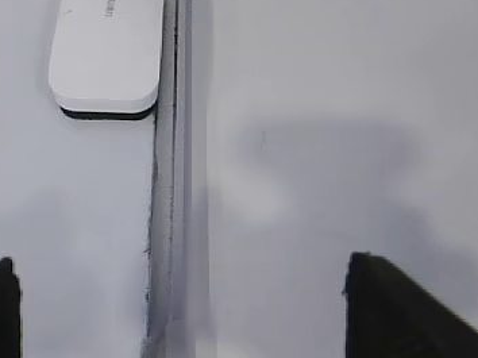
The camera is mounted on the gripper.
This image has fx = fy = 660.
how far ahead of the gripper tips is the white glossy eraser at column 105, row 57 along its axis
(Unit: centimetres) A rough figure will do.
26
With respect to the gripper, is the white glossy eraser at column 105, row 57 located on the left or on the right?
left
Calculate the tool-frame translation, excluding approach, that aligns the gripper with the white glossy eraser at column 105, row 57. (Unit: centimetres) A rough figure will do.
left by 4, then down by 3
